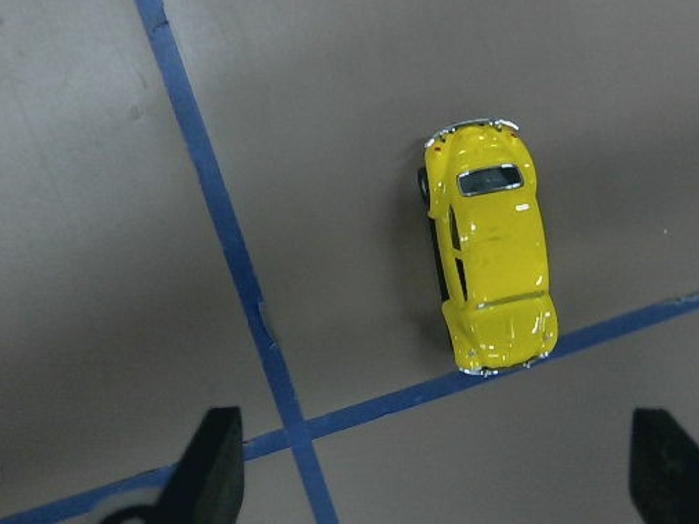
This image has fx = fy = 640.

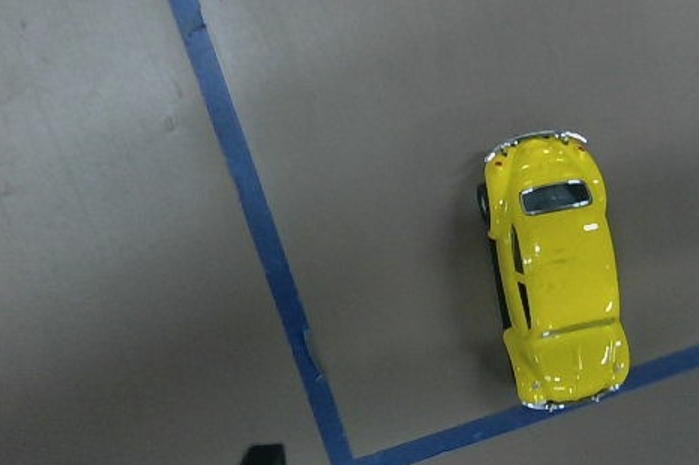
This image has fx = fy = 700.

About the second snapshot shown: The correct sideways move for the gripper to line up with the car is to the right.
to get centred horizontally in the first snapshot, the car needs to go left.
